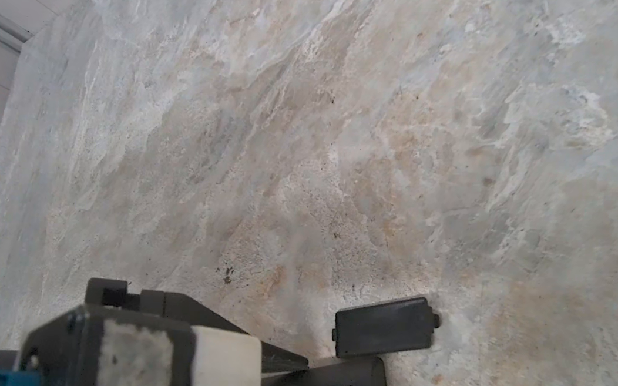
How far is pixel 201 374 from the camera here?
3.53 inches

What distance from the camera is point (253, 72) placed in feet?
1.12

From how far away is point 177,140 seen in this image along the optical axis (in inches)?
14.69

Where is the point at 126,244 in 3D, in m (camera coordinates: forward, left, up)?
(0.367, 0.157, -0.046)

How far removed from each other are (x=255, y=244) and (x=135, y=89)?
25.6cm

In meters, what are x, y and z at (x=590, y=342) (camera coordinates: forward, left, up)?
(0.140, -0.114, -0.056)

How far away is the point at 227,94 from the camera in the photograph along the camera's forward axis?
13.88 inches

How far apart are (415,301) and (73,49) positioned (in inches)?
22.48

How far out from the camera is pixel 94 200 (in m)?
0.43

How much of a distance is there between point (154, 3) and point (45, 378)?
47.6 cm

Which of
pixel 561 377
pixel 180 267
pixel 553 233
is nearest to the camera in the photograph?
pixel 561 377

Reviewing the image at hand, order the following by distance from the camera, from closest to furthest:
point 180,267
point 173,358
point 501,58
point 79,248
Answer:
point 173,358 < point 501,58 < point 180,267 < point 79,248

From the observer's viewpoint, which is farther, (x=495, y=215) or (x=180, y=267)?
(x=180, y=267)

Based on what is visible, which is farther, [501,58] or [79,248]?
[79,248]

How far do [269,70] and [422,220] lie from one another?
181 mm

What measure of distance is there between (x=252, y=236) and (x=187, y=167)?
0.348 ft

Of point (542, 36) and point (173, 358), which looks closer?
point (173, 358)

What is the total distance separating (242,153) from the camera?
0.32 metres

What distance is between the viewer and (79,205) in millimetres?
444

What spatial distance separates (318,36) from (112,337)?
0.869 ft

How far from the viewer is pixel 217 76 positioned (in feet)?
1.22

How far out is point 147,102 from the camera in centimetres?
42.7

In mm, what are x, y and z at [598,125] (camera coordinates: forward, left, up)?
(171, -130, 28)
